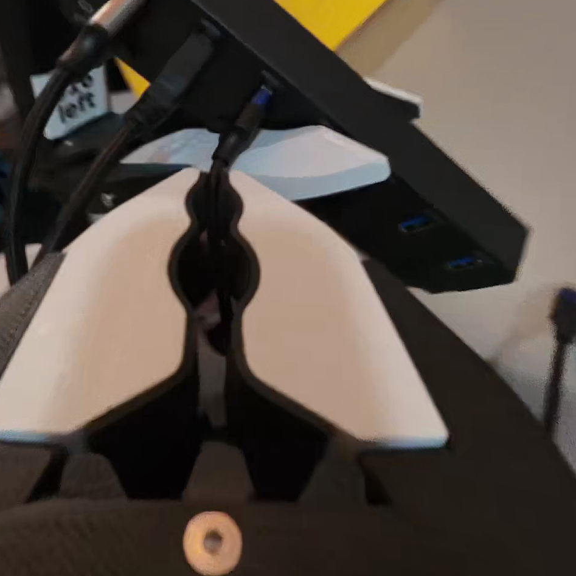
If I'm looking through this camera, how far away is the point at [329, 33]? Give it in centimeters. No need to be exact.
44 centimeters.

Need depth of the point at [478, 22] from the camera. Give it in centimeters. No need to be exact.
36 centimeters.

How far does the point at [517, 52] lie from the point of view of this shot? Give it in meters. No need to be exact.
0.32 meters.

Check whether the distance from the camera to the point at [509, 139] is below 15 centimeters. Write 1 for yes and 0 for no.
0

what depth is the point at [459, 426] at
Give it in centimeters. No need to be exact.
8 centimeters.

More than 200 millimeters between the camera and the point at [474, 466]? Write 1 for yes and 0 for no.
0

